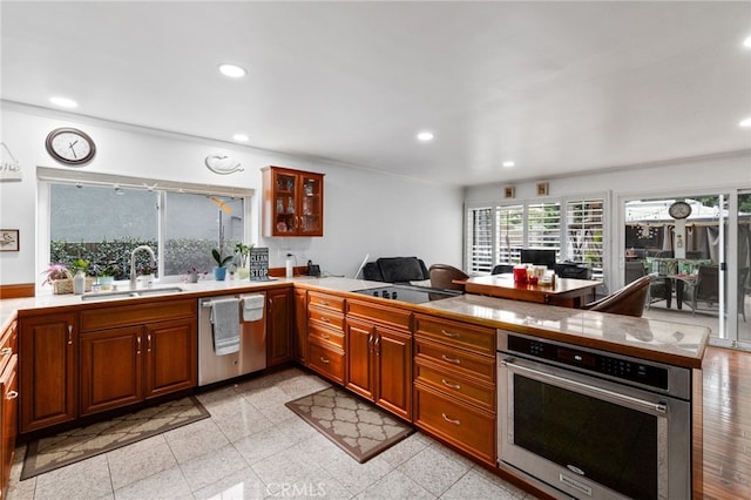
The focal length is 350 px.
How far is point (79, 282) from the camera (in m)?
2.812
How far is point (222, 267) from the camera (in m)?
3.684
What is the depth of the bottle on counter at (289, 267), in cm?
410.5
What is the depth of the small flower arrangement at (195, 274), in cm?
363.6
